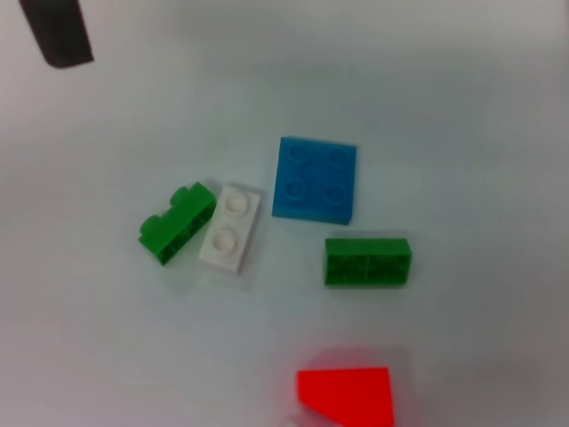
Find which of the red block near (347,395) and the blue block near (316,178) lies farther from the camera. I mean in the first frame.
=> My answer is the blue block.
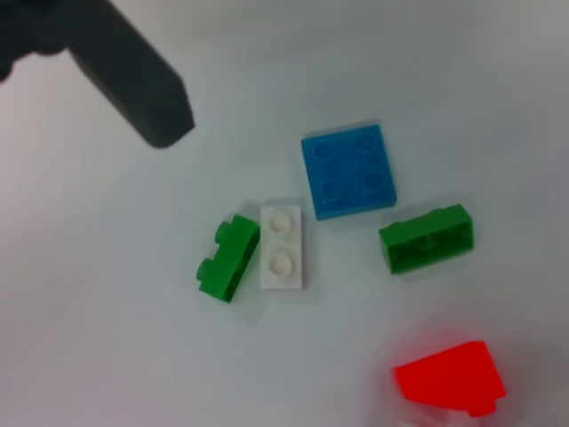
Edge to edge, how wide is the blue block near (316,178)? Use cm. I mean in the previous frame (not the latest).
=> 3.1 centimeters or so.
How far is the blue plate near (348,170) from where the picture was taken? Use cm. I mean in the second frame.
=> Somewhere near 20.5 centimeters.
